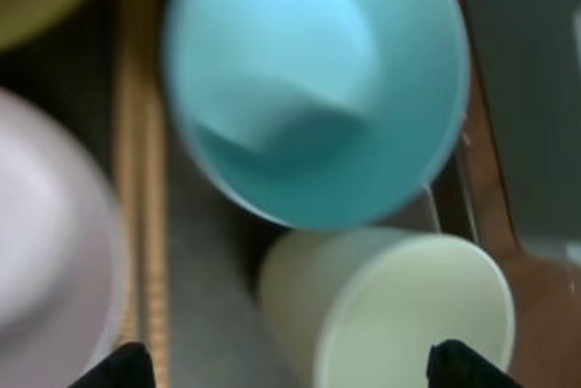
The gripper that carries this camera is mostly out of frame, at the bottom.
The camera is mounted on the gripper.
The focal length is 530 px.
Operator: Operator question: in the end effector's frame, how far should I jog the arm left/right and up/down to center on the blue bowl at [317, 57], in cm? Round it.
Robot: 1 cm to the right, 2 cm up
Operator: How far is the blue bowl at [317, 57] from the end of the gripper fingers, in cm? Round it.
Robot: 16 cm
